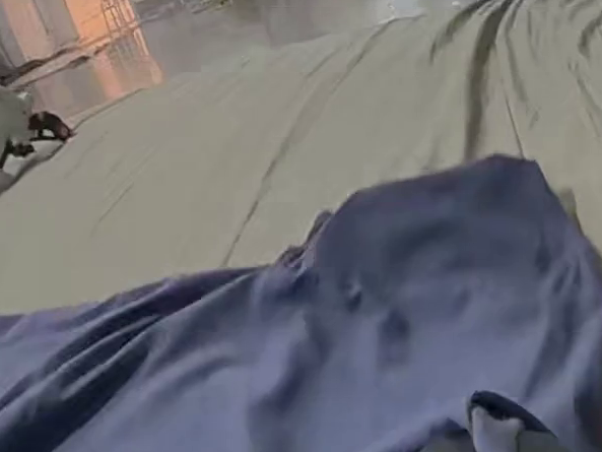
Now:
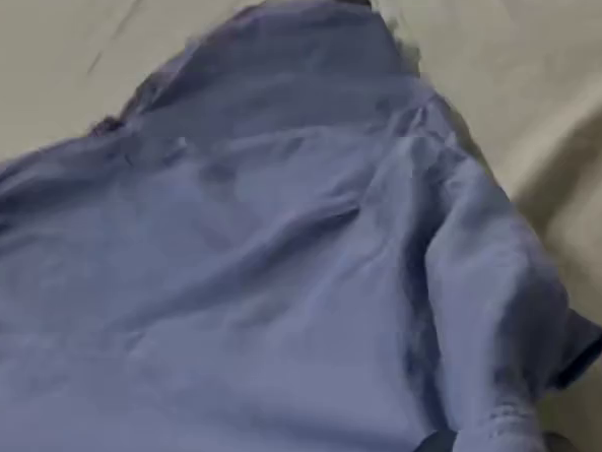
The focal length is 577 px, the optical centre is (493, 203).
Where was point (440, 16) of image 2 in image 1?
out of view
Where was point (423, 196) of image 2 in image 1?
out of view
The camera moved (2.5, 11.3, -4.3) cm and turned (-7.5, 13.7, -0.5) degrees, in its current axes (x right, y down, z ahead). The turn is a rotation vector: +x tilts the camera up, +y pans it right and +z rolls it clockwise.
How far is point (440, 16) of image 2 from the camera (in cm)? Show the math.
In image 1: out of view, so can't triangulate
Estimated depth: about 42.3 cm
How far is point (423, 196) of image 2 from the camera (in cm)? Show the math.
In image 1: out of view, so can't triangulate
Estimated depth: about 22.0 cm
